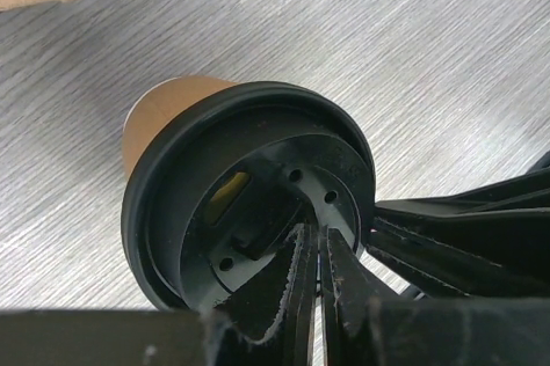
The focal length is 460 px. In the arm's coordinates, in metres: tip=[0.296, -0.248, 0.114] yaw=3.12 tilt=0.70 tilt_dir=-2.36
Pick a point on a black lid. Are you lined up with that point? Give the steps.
Black lid: pixel (202, 169)
Spot straight below the gripper: (212, 145)
Offset right in the picture ≈ -0.033 m
Offset up in the picture ≈ 0.028 m, ignoring height (the point only appears below the landing spot because of the viewpoint)
Picture right, in the arm's axes = (cos(yaw), sin(yaw)) = (cos(3.12), sin(3.12)) = (-1.000, 0.022)
Picture up, in the arm's axes = (-sin(yaw), cos(yaw)) = (-0.022, -1.000)
Move = offset right × picture right + offset up × picture up = -0.033 × (-1.000, 0.022) + 0.028 × (-0.022, -1.000) = (0.032, -0.029) m
New position = tip + move = (0.296, -0.248) + (0.032, -0.029) = (0.328, -0.277) m
Length of the move = √(0.032² + (-0.029)²) = 0.043 m
Lined up (within 0.02 m)? 0.043 ≥ 0.02, so no
